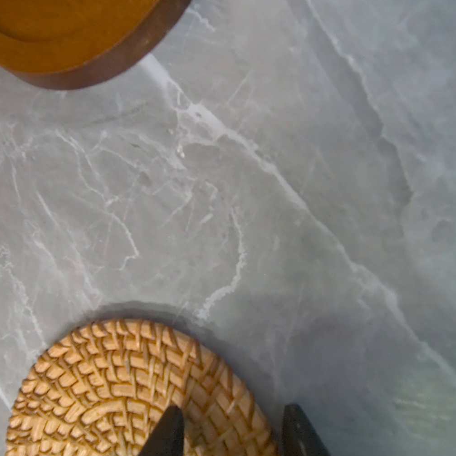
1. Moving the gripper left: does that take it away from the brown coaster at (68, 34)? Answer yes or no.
No
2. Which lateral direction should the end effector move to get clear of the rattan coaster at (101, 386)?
Right
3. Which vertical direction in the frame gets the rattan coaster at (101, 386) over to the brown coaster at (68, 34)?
Up
